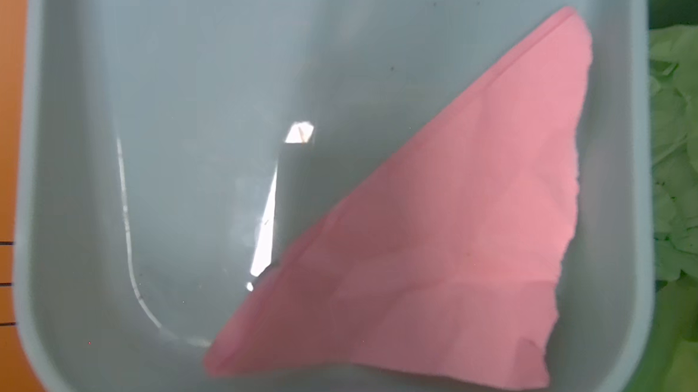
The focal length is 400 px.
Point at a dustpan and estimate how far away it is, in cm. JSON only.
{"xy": [239, 21], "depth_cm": 9.5}
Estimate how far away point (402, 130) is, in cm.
9.7
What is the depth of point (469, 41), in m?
0.096
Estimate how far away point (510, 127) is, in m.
0.095
